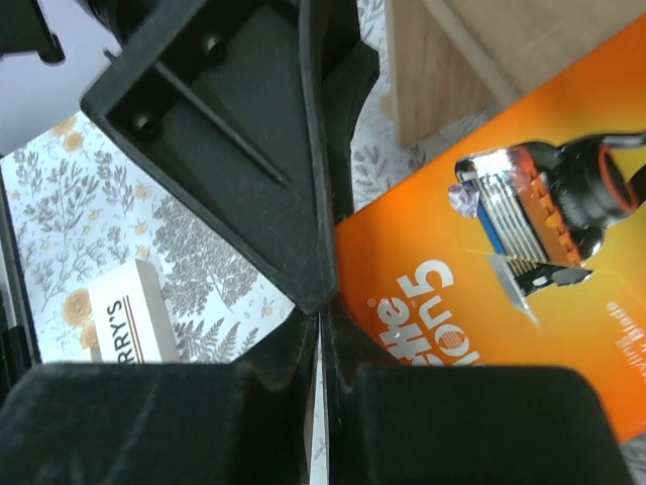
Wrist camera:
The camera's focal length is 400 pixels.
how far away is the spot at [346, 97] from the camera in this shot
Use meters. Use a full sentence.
The camera is separated from the spot at [346, 97] by 0.180 m.
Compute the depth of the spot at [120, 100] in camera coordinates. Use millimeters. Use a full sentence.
The spot at [120, 100] has a depth from the camera of 104 mm.
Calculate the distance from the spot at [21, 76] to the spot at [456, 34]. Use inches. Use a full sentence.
The real-world distance between the spot at [21, 76] and the spot at [456, 34] is approximately 21.5 in.
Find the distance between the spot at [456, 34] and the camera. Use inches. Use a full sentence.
The distance between the lens and the spot at [456, 34] is 6.9 in.
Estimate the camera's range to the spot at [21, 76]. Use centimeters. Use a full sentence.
The spot at [21, 76] sits 48.7 cm from the camera.
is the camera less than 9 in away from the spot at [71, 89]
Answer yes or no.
no
